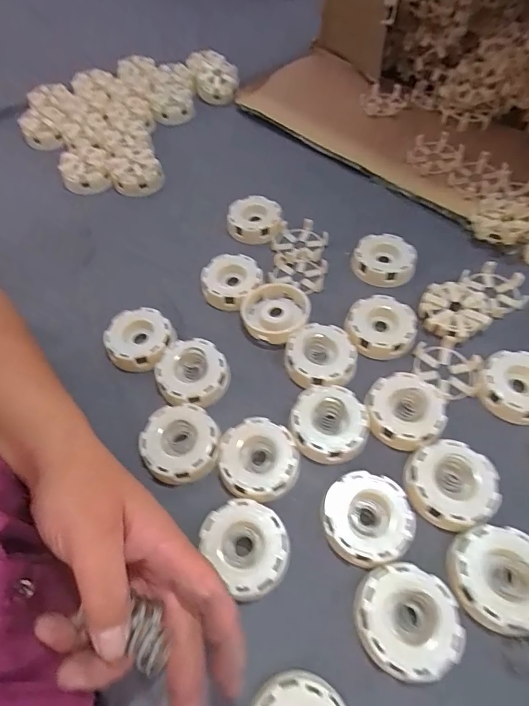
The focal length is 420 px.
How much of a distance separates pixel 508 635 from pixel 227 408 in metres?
0.264

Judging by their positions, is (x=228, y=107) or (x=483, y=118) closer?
(x=483, y=118)

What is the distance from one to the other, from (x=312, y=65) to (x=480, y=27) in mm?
270

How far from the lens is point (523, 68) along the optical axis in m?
0.495

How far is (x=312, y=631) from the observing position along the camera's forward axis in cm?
31.7

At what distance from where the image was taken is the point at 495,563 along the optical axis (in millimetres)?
290

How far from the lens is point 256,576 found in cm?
29.0

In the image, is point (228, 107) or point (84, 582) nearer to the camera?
point (84, 582)

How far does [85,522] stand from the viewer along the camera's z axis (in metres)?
0.212

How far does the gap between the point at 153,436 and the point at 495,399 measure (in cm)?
29.9

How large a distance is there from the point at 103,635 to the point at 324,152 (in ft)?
1.959

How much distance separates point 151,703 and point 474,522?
0.828 feet

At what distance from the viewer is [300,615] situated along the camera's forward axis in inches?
12.69

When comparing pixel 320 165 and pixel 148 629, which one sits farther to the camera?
pixel 320 165

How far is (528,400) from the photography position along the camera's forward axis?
0.359m

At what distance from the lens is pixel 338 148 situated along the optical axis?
58.8 centimetres

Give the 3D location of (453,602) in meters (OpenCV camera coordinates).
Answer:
(0.126, 0.167, 0.278)

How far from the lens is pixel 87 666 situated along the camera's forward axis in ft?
0.684

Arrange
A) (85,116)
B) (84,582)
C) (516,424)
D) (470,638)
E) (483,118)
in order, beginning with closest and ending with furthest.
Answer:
(84,582)
(470,638)
(516,424)
(483,118)
(85,116)

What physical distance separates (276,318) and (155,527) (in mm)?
247

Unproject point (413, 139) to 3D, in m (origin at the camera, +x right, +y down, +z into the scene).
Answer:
(0.201, -0.289, 0.562)

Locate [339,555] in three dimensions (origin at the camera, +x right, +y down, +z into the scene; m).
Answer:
(0.056, 0.152, 0.312)

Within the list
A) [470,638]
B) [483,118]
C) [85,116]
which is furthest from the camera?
[85,116]
